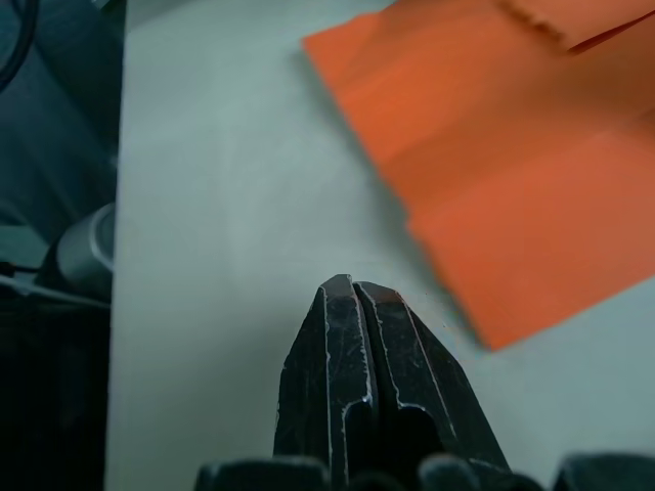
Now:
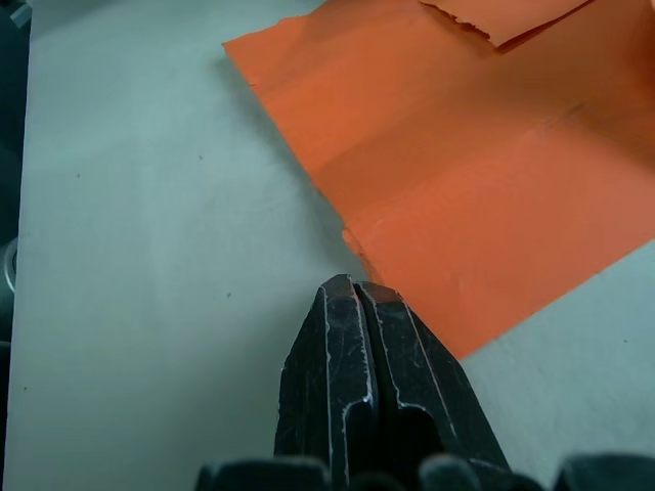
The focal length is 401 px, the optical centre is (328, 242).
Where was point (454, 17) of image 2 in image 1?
[530, 16]
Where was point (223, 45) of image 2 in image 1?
[301, 40]
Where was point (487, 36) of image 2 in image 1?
[563, 35]
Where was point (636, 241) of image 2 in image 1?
out of view
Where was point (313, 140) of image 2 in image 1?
[381, 135]
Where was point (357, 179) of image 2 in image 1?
[421, 173]
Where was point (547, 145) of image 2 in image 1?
[614, 148]
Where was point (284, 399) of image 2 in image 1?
on the gripper
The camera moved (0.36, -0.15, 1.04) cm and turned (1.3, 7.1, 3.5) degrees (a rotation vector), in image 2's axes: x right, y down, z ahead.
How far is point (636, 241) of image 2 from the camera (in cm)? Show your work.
Match in image 1: out of view, so can't triangulate
Depth by eye ≈ 9.8 cm
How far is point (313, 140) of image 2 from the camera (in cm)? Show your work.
Match in image 1: (381, 135)
Lens distortion: small
Corrected for the turn = (381, 135) rotated by (-1.3, -7.1, -3.5) degrees = (325, 144)
Disparity in x = 325 − 313 = 12 px
Pixels from centre = 325 − 328 = -3 px
Depth = (focal length × move right − pixels from centre × move ahead) / disparity = (401 × 0.36 − (-3) × 1.04) / 12 = (144.36 − (-3.12)) / 12 = 147.48 / 12 = 12.3 cm
